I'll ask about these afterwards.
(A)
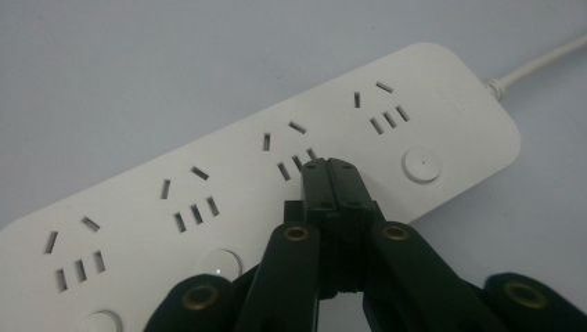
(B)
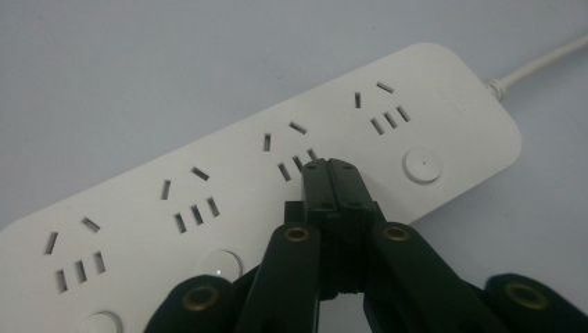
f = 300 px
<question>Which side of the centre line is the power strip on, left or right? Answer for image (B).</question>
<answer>left</answer>
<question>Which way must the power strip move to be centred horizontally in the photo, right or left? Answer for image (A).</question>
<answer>right</answer>
